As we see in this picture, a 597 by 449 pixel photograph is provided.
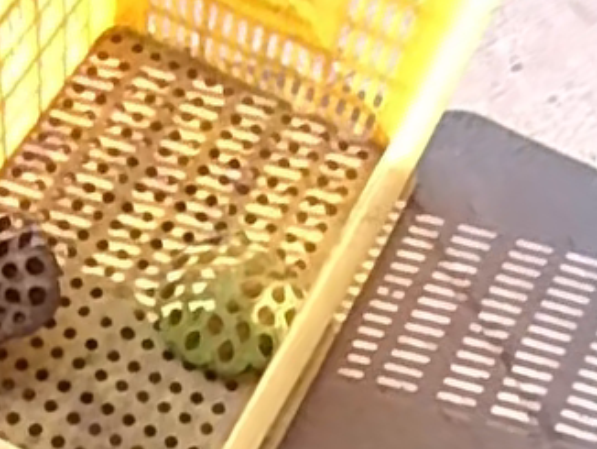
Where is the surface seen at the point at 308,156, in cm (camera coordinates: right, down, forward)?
(0.9, -6.4, 111.3)

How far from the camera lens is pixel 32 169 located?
3.468 ft

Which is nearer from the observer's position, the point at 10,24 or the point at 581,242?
the point at 10,24

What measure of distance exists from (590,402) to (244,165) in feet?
1.244

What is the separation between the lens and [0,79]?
0.974 meters

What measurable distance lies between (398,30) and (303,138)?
0.516 ft

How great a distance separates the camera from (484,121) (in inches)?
46.41

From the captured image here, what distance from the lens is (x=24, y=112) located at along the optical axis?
1.036m

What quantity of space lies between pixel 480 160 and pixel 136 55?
1.156 feet

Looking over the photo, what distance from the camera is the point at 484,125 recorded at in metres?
1.174

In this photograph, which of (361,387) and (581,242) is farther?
(581,242)

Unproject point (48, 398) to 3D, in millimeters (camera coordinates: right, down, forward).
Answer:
(-209, 145, 943)

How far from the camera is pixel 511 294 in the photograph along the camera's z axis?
1.078 meters

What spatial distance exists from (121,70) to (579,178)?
0.461 meters

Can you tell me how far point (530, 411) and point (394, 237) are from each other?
0.199 meters

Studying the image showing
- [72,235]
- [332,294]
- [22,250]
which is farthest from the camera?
[72,235]

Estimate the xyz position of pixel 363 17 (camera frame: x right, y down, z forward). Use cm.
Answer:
(5.4, -17.6, 101.6)

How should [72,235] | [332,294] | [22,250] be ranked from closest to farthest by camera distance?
[332,294] → [22,250] → [72,235]

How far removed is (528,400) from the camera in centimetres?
102.2

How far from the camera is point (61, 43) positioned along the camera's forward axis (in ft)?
3.483

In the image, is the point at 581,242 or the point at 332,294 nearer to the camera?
the point at 332,294

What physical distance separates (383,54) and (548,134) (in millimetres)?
242

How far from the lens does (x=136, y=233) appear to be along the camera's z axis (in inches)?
41.14
